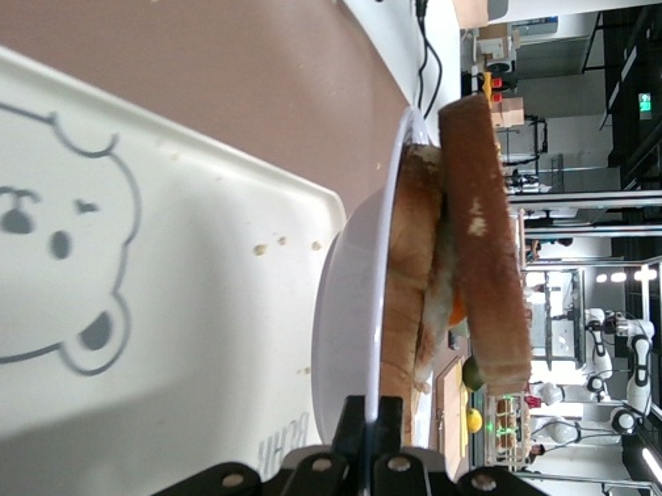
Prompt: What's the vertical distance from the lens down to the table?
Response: It's 6.7 inches up.

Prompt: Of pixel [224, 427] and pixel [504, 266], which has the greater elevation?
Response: Pixel [504, 266] is higher.

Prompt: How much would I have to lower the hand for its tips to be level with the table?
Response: The drop is 4.7 inches.

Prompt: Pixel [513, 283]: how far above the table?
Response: It's 6.6 inches up.

